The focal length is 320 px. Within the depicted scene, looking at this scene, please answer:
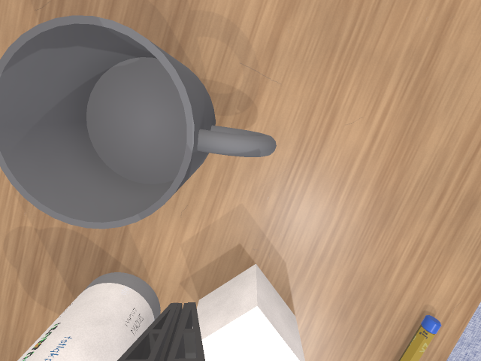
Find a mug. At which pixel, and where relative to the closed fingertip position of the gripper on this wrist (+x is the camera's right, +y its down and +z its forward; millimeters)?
(105, 123), offset (-64, -90, 77)

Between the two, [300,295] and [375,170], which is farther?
[300,295]

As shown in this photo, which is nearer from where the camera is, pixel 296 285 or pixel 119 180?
pixel 119 180

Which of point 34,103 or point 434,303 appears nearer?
point 34,103

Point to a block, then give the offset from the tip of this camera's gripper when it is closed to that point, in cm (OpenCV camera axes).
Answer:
[248,322], offset (2.7, 2.7, 5.1)

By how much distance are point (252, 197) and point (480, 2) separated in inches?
7.07

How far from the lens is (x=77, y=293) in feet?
0.780

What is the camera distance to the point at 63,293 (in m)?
0.238

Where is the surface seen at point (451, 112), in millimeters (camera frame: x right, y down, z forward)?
(134, -43, 202)

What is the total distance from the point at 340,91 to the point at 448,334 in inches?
7.66

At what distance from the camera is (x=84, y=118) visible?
20.3 centimetres

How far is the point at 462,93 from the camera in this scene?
20.0 cm

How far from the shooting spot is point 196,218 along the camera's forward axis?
8.76 inches

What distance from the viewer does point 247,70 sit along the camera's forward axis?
7.91 inches

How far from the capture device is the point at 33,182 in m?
0.144

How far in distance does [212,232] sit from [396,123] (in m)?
0.141

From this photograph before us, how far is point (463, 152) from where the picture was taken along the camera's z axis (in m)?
0.207

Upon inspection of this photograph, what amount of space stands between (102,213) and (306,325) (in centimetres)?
17.0

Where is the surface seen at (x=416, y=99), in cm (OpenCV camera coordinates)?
(11.1, -5.1, 20.1)
